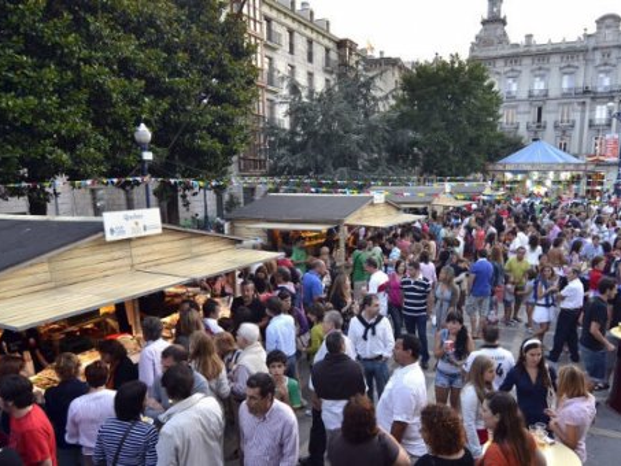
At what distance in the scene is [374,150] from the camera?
2739 centimetres

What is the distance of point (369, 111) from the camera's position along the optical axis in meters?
28.5

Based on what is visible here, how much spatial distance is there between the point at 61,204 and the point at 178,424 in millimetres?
19606

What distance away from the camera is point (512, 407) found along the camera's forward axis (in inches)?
119

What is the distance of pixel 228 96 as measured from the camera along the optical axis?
18.3m

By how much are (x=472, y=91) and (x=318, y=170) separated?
15369 mm

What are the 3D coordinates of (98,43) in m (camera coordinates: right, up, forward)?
(-6.03, 5.45, 13.86)

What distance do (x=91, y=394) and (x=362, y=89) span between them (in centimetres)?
2672

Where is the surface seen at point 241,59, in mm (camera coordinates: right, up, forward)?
(-2734, 7089, 19114)

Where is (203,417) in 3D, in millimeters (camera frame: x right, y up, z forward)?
(-829, -1454, 3719)

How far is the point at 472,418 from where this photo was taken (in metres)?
3.90

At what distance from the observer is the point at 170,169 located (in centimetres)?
1803

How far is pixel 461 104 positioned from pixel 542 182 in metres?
8.41

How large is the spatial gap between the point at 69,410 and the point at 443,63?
34.8 m

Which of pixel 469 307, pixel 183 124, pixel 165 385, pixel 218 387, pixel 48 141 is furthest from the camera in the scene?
pixel 183 124

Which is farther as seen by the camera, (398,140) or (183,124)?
(398,140)

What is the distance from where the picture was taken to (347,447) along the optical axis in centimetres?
311

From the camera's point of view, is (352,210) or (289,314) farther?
(352,210)

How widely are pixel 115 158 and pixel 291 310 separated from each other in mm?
10431

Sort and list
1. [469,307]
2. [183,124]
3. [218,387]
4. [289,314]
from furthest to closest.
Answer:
[183,124]
[469,307]
[289,314]
[218,387]

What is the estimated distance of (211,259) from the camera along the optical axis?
9.33m

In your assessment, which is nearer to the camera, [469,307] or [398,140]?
[469,307]

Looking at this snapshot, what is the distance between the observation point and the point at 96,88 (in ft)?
45.2
